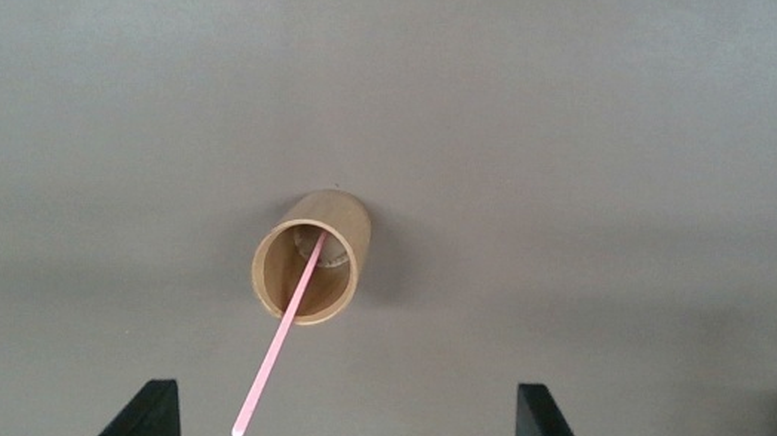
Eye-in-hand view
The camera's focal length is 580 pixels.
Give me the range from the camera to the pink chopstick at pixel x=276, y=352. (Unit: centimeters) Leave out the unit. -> 39
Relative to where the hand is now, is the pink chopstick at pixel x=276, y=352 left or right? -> left
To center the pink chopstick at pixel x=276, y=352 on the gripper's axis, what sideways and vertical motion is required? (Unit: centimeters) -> 7 left, 8 down
